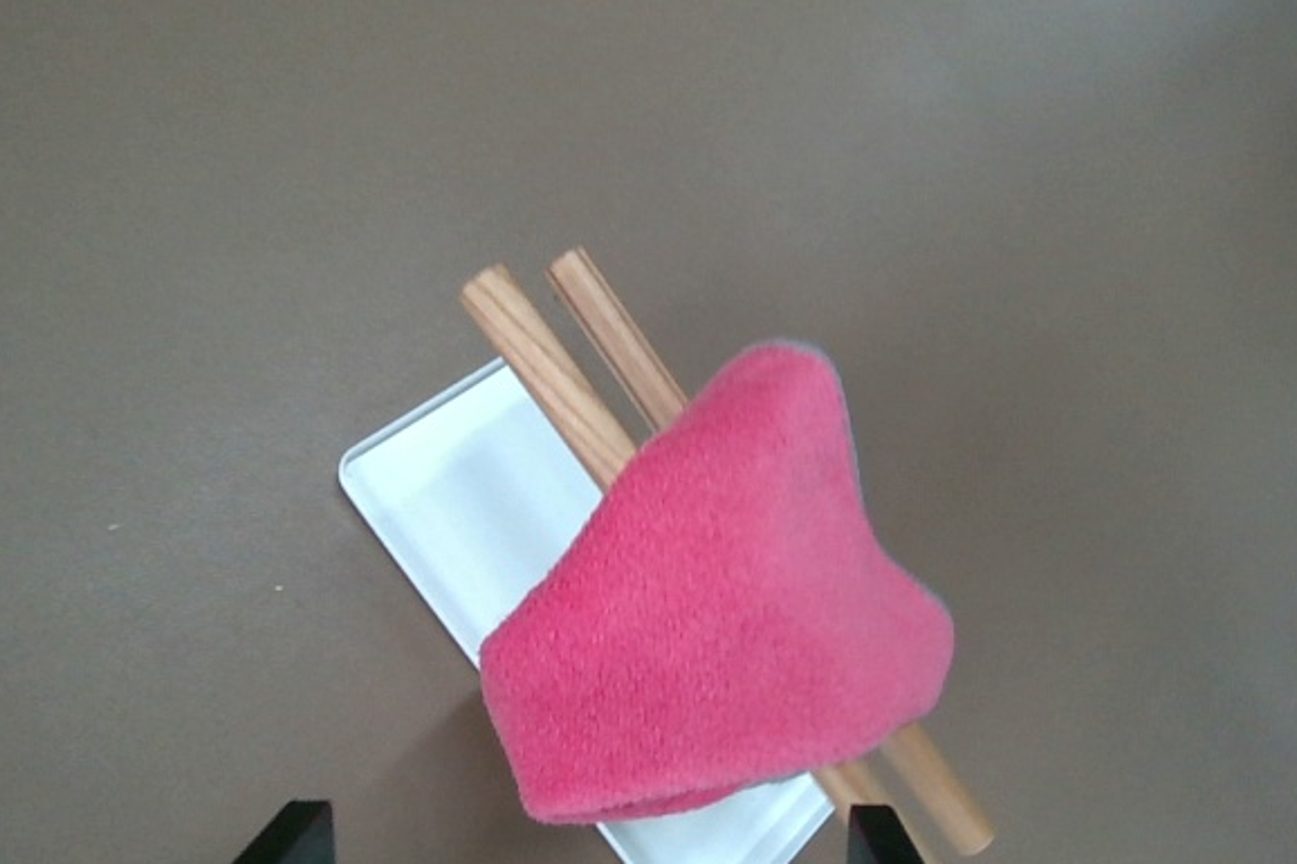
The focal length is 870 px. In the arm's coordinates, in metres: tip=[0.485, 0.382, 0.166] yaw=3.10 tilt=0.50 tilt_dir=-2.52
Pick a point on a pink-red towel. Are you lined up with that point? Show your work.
Pink-red towel: at (712, 642)
Spot straight below the gripper: (525, 790)
Gap right in the picture ~ 0.040 m
Gap up in the picture ~ 0.034 m
Picture right, in the arm's axes = (cos(yaw), sin(yaw)) = (cos(3.10), sin(3.10)) = (-0.999, 0.042)
Picture up, in the arm's axes = (-sin(yaw), cos(yaw)) = (-0.042, -0.999)
Move = gap right * picture right + gap up * picture up = 0.040 * (-0.999, 0.042) + 0.034 * (-0.042, -0.999) = (-0.041, -0.032) m
New position = tip + move = (0.485, 0.382) + (-0.041, -0.032) = (0.444, 0.350) m
Length of the move = sqrt((-0.041)**2 + (-0.032)**2) = 0.052 m
Lined up (within 0.02 m)? 0.052 >= 0.02, so no
